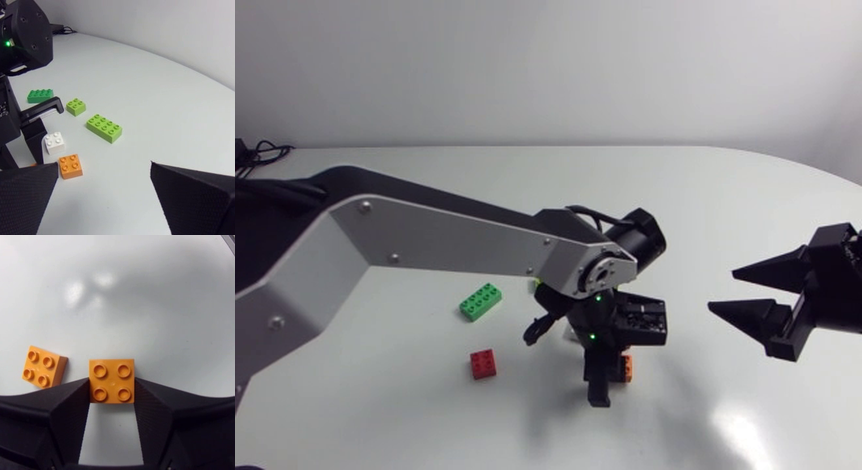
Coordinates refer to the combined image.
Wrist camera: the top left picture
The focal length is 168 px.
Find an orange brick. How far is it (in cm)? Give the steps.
Pixel: (70, 165)
Edge pixels: (67, 155), (72, 178)
Span in the image = sqrt((72 - 67)**2 + (178 - 155)**2) = 24 px
True span ~ 3.6 cm
Depth = focal length * true span / span in the image = 168 * 3.6 / 24 = 25.2 cm
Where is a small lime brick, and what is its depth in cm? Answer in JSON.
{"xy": [74, 106], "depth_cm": 35.1}
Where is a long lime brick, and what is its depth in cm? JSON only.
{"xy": [104, 126], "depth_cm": 31.0}
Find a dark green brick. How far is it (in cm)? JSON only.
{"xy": [40, 95], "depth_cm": 38.8}
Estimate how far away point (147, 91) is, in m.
0.442
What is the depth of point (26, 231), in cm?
6.6
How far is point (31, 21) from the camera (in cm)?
12.2
